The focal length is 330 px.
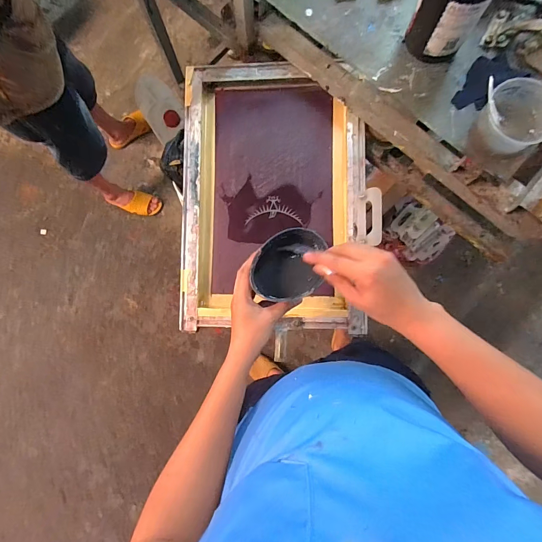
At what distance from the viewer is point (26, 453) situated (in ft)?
4.132

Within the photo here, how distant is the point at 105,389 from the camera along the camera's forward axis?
1320 millimetres

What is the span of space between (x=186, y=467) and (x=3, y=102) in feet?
2.831

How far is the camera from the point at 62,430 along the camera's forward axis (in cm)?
128.9

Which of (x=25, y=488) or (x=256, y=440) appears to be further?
(x=25, y=488)

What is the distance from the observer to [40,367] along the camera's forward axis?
4.351 feet

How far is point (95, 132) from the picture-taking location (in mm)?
1000

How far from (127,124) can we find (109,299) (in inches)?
28.92

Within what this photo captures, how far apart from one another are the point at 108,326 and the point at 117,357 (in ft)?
0.437

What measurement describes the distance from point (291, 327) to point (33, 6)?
92.7 centimetres

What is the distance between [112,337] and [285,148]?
1069 millimetres

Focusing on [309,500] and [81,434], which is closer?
[309,500]

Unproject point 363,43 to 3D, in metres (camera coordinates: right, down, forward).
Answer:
(0.174, -0.426, 0.616)

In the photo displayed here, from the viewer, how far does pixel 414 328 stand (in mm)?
388

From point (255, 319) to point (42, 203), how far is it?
1373mm

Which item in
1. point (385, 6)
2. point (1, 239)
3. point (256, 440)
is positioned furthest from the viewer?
point (1, 239)

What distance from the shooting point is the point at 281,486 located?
26.5 cm

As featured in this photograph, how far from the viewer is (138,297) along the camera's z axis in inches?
54.02

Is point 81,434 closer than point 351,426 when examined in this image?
No

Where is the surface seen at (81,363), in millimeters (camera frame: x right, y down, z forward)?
(-772, 377, 1337)

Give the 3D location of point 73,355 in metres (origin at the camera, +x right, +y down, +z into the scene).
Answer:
(-0.804, 0.345, 1.339)

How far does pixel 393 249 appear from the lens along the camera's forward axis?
1126 millimetres

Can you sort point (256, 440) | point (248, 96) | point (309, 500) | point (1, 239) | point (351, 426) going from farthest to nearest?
point (1, 239) → point (248, 96) → point (256, 440) → point (351, 426) → point (309, 500)
